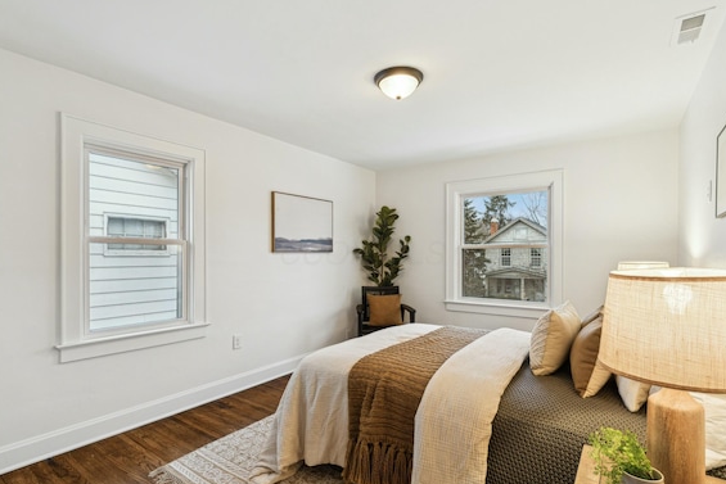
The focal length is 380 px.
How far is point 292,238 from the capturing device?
154 inches

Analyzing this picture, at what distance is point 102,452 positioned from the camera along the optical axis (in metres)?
2.33

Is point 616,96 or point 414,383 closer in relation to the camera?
point 414,383

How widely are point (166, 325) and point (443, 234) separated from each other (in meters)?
3.04

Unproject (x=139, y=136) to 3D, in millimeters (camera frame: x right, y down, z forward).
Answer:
(-1598, -750, 2741)

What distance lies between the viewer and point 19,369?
219 cm

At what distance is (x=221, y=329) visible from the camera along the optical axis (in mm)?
3257

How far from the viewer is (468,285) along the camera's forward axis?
176 inches

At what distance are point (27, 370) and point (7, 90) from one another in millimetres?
1615

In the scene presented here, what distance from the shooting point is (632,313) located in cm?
97

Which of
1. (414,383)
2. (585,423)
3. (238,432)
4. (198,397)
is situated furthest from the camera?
(198,397)

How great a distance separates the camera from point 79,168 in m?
2.44

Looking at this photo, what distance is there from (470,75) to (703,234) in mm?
1659

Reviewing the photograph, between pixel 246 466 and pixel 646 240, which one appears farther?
pixel 646 240

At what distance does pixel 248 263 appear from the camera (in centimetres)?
350

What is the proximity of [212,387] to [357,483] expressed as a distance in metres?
1.82

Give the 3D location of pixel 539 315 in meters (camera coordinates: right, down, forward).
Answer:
(1.79, 0.75, 3.86)

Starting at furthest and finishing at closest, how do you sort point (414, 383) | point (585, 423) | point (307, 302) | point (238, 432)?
point (307, 302) > point (238, 432) > point (414, 383) > point (585, 423)

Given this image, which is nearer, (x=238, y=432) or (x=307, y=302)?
(x=238, y=432)

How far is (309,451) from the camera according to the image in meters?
2.02

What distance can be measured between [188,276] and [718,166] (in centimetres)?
340

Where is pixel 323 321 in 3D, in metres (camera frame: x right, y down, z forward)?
(-0.45, 0.91, 4.30)

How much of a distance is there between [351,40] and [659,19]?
1.50m
